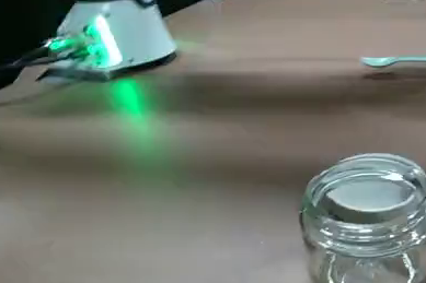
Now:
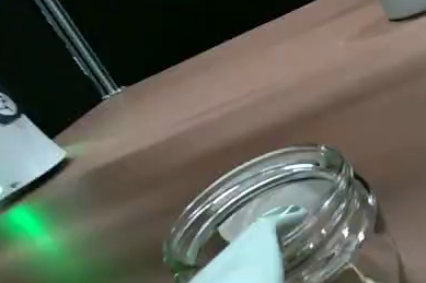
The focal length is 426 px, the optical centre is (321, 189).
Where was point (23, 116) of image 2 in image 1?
[155, 4]
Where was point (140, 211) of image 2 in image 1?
[248, 132]
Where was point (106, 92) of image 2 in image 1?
out of view
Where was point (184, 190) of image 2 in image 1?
[286, 129]
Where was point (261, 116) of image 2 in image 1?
[358, 89]
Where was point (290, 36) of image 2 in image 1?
[396, 15]
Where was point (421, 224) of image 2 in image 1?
out of view
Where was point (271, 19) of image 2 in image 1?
out of view
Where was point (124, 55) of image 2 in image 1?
out of view
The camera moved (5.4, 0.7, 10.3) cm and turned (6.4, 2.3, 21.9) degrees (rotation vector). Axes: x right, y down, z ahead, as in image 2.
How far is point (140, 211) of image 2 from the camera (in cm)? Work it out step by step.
Match in image 1: (248, 132)
Lens distortion: small
Without the rotation = (248, 132) rotated by (-6.4, -2.3, -21.9) degrees = (224, 213)
Shift in x = 224 - 140 = 84 px
Pixels from centre = 224 - 321 = -97 px
Depth = (focal length * move right - pixels from centre * move ahead) / shift = (426 * 5.4 - (-97) * 10.3) / 84 = (2300.4 - (-999.1)) / 84 = 3299.5 / 84 = 39.3 cm
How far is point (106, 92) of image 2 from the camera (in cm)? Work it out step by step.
Match in image 1: out of view, so can't triangulate
Estimated depth ~ 128.6 cm
